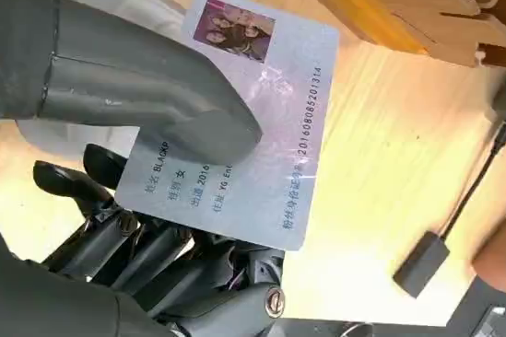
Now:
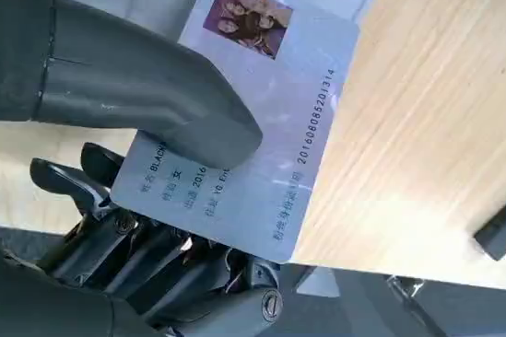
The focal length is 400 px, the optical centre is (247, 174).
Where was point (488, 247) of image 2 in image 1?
[406, 286]
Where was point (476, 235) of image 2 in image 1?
[394, 276]
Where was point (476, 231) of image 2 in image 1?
[394, 273]
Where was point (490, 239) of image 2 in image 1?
[406, 279]
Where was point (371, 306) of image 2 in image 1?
out of view
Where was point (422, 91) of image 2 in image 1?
[329, 165]
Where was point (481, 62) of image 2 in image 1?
[370, 140]
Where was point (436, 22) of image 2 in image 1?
[331, 116]
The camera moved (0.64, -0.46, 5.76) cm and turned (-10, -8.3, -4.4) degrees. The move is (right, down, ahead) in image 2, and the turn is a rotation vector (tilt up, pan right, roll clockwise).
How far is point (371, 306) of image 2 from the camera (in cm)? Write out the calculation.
In image 1: out of view, so can't triangulate
Depth ≈ 147.4 cm
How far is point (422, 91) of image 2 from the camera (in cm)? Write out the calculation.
In image 1: (329, 165)
Lens distortion: small
With the camera's turn undone = (329, 165) rotated by (10, 8.3, 4.4) degrees = (397, 101)
Disparity in x = 397 − 422 = -25 px
Pixels from centre = 397 − 247 = 150 px
Depth = (focal length × move right − pixels from centre × move ahead) ÷ disparity = (400 × 0.64 − 150 × 5.76) ÷ (-25) = (256 − 864) ÷ (-25) = -608 ÷ (-25) = 24.3 cm
